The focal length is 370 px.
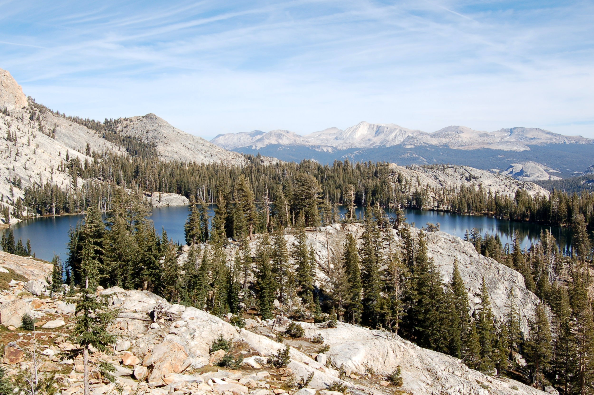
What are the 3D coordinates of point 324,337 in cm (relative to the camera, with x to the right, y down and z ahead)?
(299, 1512, 3961)

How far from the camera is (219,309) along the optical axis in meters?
46.6

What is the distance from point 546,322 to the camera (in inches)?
2220

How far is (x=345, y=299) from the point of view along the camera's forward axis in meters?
54.0

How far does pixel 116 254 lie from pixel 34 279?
979 cm

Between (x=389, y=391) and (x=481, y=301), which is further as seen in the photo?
(x=481, y=301)

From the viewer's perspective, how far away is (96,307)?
50.2 feet

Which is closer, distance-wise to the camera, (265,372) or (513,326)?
(265,372)

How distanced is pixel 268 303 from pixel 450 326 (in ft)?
85.4

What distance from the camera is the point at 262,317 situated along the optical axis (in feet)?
160

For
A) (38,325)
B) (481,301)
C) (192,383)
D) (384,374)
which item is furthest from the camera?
(481,301)

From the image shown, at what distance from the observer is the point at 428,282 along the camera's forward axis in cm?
5399

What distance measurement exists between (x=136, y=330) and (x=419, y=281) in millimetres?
39752

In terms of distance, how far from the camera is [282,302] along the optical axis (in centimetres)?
5687

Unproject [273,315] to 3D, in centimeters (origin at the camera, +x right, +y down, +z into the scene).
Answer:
(-319, 1635, 5103)

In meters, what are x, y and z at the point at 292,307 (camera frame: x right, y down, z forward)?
(-0.65, 16.40, 54.79)

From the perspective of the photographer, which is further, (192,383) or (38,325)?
(38,325)

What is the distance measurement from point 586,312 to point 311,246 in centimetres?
5254

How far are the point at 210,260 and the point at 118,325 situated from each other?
3014 cm

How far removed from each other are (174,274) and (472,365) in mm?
43044

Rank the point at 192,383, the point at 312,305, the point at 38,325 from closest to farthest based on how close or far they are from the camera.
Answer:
the point at 192,383 < the point at 38,325 < the point at 312,305

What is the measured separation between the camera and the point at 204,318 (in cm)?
3339

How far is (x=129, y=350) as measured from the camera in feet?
88.0
